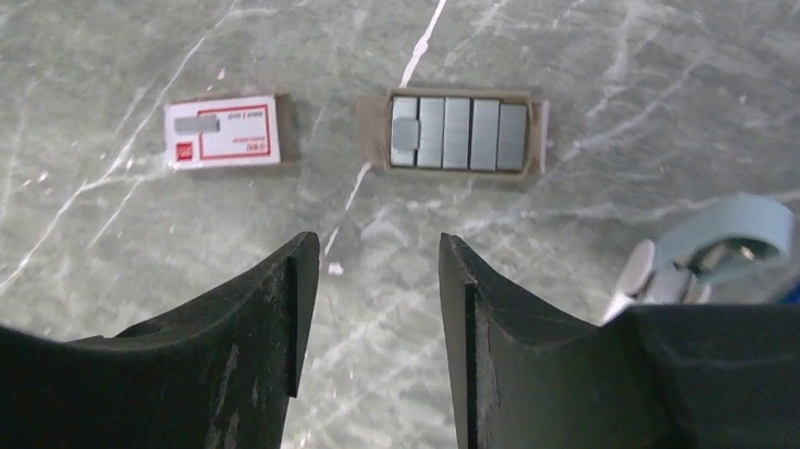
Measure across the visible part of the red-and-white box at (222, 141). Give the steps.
Physical size ~ 3.6 cm
Endpoints: (220, 99), (224, 165)
Size in the image = sqrt((224 - 220)**2 + (165 - 99)**2) = 66 px
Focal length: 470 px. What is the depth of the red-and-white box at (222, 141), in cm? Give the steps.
Depth = focal length * physical size / size in the image = 470 * 3.6 / 66 = 25.6 cm
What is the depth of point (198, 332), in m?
0.073
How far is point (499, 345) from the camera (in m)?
0.067
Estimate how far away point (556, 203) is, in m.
0.235
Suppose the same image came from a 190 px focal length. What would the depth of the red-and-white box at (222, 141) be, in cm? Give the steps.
Depth = focal length * physical size / size in the image = 190 * 3.6 / 66 = 10.4 cm
